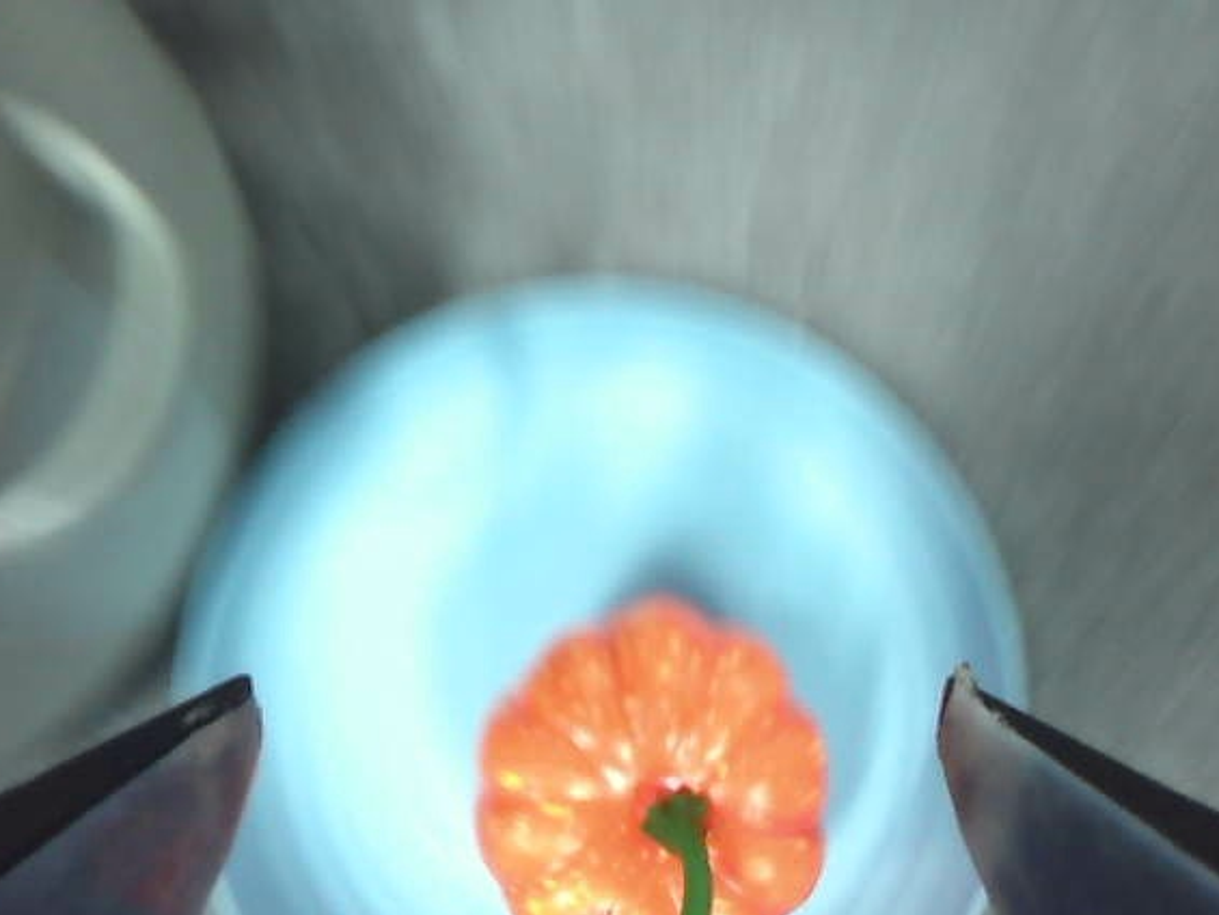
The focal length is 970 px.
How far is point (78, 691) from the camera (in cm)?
22.9
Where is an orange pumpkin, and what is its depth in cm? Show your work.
Position in the image: (652, 803)
Opposite edges: (496, 875), (809, 719)
Size in the image = √((809 - 496)² + (875 - 719)²) = 350 px
True size ≈ 7.3 cm
Depth = focal length × true size / size in the image = 970 × 7.3 / 350 = 20.2 cm
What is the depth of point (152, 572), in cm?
22.5
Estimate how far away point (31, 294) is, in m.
0.165
